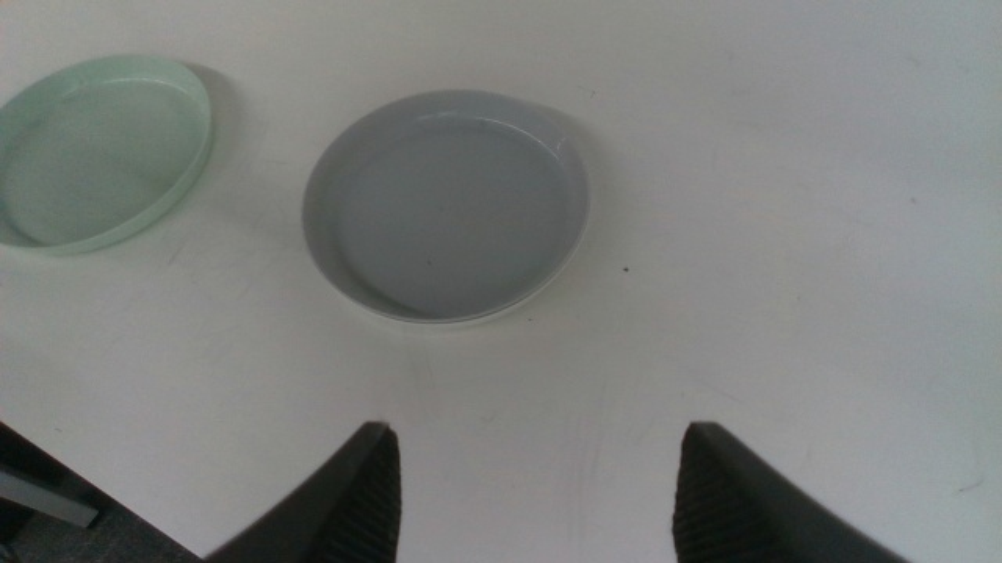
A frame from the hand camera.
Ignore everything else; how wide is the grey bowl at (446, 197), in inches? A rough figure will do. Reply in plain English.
7 in
